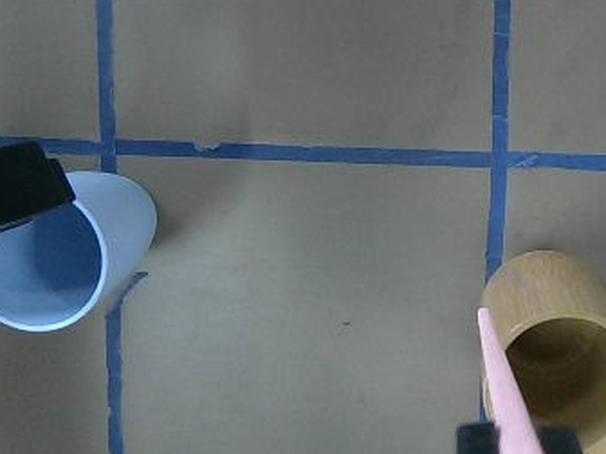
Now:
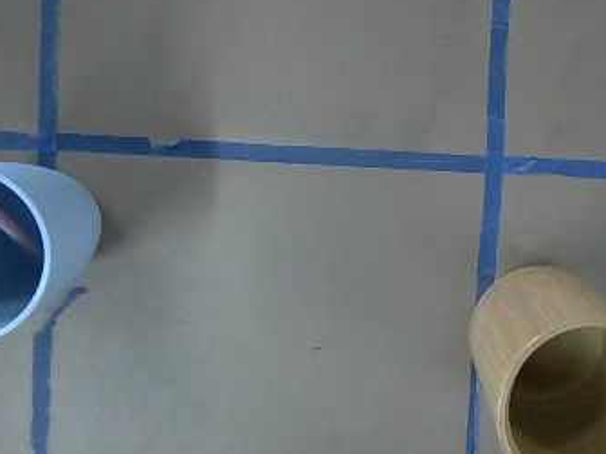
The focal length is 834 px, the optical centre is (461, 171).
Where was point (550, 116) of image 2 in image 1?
[550, 114]
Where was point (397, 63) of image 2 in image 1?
[409, 70]
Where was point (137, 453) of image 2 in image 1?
[196, 412]
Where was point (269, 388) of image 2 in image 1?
[306, 358]
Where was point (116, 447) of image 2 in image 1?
[178, 408]
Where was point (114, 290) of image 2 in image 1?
[170, 275]
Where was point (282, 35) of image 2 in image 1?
[305, 47]
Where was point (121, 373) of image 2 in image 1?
[179, 345]
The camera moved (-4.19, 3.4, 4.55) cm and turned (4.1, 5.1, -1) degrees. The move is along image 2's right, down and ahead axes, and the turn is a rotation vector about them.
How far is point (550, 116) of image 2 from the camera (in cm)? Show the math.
In image 1: (550, 114)
Lens distortion: small
Without the rotation = (550, 114) rotated by (-4.1, -5.1, 1) degrees = (476, 175)
Disparity in x = 476 - 550 = -74 px
Pixels from centre = 476 - 461 = 15 px
Depth = (focal length * move right - pixels from centre * move ahead) / disparity = (834 * (-4.19) - 15 * 4.55) / (-74) = (-3494.46 - 68.25) / (-74) = -3562.71 / (-74) = 48.1 cm
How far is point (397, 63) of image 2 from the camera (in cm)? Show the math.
In image 1: (409, 70)
Lens distortion: small
Without the rotation = (409, 70) rotated by (-4.1, -5.1, 1) degrees = (336, 128)
Disparity in y = 128 - 63 = 65 px
Pixels from centre = 128 - 171 = -43 px
Depth = (focal length * move down - pixels from centre * move ahead) / disparity = (834 * 3.4 - (-43) * 4.55) / 65 = (2835.6 - (-195.65)) / 65 = 3031.25 / 65 = 46.6 cm
